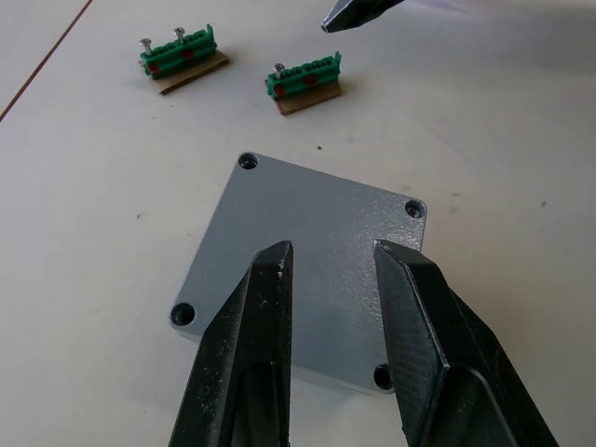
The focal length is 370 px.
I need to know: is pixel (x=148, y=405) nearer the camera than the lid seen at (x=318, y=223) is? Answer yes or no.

No

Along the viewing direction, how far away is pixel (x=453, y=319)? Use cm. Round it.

Roughly 6 cm

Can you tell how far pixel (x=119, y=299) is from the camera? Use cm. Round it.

Roughly 17 cm

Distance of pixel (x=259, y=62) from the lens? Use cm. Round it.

Roughly 25 cm

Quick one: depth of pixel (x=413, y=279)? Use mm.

Roughly 73 mm

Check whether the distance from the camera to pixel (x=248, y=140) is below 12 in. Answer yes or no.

Yes

